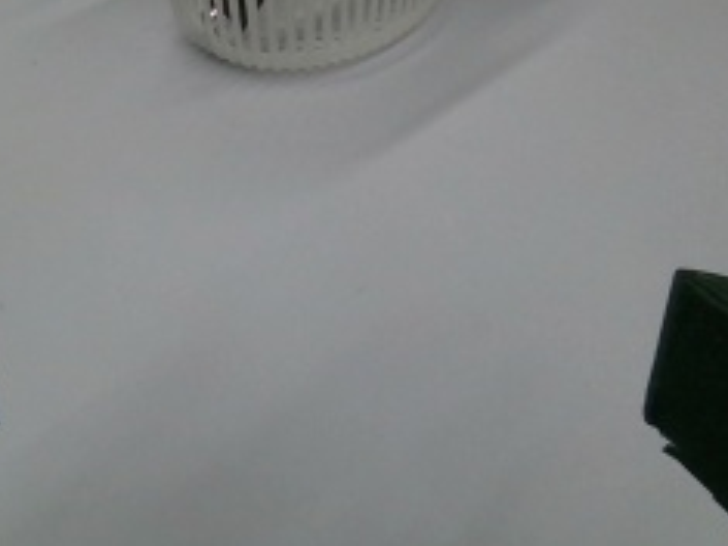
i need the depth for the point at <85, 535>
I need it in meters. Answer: 0.145
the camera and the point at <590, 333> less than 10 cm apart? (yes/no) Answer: no
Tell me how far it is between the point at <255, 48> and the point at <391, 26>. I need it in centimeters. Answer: 5.8
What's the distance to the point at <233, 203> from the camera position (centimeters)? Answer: 22.2
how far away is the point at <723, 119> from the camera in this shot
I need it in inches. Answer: 10.6
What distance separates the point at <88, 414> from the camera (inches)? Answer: 6.5
